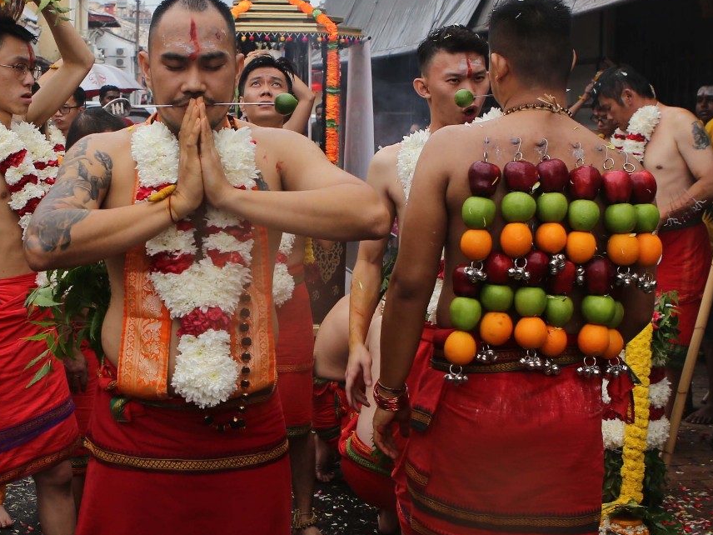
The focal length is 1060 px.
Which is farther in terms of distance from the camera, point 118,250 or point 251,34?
point 251,34

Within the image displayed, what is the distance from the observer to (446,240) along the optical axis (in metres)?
3.10

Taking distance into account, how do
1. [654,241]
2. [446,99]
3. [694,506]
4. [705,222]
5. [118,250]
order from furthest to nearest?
[705,222]
[694,506]
[446,99]
[654,241]
[118,250]

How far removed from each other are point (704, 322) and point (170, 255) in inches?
121

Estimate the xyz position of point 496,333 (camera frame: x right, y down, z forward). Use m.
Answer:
(0.37, 0.18, 2.97)

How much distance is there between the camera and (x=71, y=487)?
421 cm

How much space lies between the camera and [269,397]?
2.99m

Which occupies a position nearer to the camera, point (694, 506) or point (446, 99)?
point (446, 99)

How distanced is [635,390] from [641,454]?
0.30 meters

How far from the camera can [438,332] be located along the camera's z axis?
10.2 feet

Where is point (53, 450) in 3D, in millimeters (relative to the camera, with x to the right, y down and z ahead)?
(-1208, 730, 4075)

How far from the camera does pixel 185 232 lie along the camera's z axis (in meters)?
2.85

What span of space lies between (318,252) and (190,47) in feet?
11.3

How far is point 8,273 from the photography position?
13.6 ft

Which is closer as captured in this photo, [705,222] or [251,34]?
[705,222]

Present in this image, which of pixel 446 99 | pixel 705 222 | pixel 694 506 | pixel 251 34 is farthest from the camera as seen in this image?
pixel 251 34

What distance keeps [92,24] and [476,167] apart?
5220 centimetres

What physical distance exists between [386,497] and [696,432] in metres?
3.74

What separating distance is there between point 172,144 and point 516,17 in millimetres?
1045

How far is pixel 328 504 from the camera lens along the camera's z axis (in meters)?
5.73

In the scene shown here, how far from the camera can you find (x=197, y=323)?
281 cm

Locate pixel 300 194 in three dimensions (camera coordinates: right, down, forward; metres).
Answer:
(-0.15, -0.19, 2.75)

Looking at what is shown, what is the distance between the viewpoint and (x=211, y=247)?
2861 millimetres
